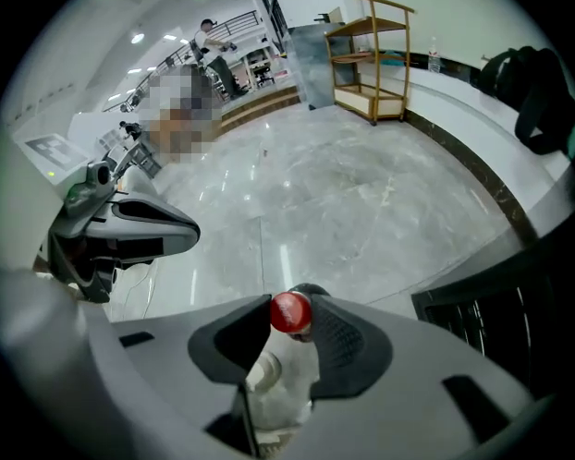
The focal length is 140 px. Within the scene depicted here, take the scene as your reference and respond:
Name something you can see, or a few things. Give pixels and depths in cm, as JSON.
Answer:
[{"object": "red cap", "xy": [291, 310], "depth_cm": 10.4}]

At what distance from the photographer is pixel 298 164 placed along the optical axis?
70.9cm

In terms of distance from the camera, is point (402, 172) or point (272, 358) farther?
point (402, 172)

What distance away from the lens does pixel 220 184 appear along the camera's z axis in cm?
86.9

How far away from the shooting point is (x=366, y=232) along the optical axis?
42.0 cm

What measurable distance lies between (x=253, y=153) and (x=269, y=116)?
0.971 metres

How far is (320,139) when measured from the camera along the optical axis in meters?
0.793

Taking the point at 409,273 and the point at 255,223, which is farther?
the point at 255,223

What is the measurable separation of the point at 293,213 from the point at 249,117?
188.5 centimetres

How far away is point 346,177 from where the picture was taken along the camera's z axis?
0.564 meters

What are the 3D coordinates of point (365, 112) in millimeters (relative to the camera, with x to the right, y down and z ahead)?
(546, -834, 732)

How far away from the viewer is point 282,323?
0.333 feet

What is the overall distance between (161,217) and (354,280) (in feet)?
1.435

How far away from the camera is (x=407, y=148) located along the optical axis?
1.819ft

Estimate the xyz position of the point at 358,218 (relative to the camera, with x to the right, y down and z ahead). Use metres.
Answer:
(0.245, -0.040, 0.453)

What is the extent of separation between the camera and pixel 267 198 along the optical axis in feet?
2.106

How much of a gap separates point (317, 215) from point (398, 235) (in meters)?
0.288
